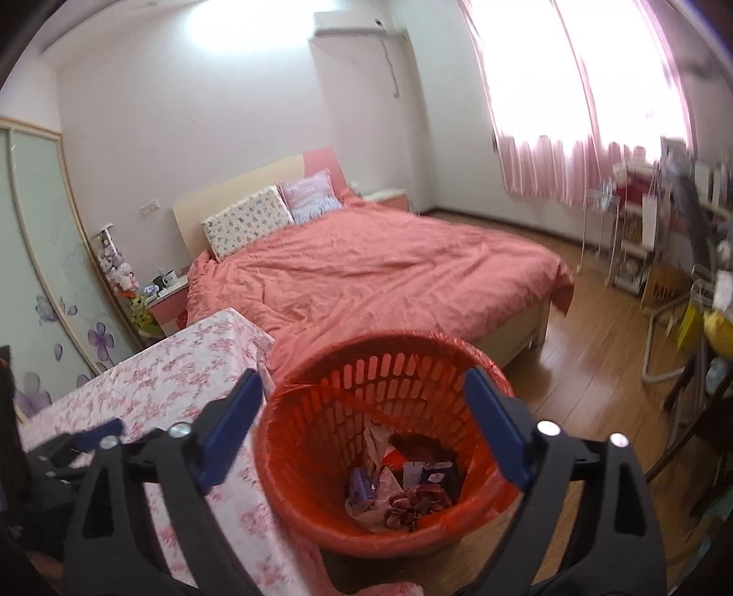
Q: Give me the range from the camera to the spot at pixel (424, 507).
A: Approximately 13.3 in.
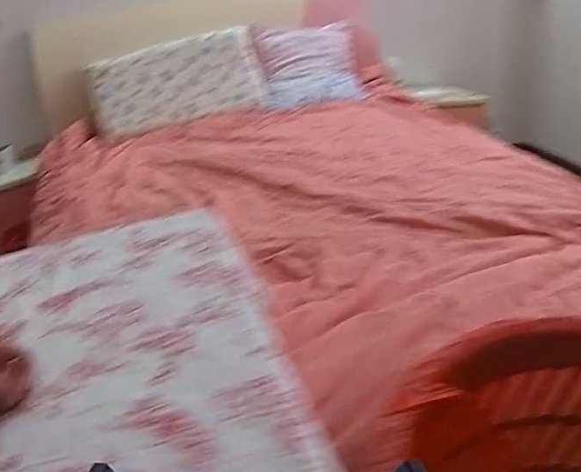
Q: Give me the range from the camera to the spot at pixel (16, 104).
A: Approximately 81.7 in.
